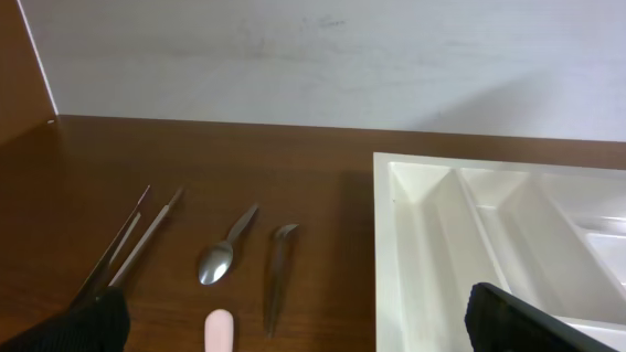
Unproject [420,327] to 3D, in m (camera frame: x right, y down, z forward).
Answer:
(0.086, 0.121, 0.289)

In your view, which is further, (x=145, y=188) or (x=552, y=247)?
(x=145, y=188)

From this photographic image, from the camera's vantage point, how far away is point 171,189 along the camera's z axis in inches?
17.66

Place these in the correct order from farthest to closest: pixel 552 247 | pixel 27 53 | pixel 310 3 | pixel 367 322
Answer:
pixel 27 53 → pixel 310 3 → pixel 552 247 → pixel 367 322

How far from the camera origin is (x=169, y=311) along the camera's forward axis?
29.2cm

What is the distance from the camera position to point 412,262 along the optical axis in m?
0.351

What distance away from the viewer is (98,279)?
32.0cm

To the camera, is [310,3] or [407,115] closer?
[310,3]

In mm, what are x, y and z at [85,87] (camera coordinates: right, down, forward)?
(-406, -158, 622)

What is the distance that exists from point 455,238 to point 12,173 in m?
0.570

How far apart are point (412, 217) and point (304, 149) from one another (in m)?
0.206

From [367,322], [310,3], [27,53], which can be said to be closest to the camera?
[367,322]

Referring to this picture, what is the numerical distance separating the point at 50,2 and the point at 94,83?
0.134 meters

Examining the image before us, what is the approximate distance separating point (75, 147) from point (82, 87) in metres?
0.144

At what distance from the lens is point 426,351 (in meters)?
0.271

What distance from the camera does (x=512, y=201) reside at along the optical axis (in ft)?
1.356

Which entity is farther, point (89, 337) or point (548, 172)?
point (548, 172)

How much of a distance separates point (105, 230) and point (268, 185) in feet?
0.632

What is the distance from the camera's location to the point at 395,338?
219 mm

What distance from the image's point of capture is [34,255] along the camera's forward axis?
13.53 inches

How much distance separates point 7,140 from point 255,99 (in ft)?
1.328

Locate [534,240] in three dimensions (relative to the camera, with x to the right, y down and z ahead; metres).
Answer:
(0.224, 0.065, 0.368)

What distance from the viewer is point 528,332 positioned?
73 millimetres
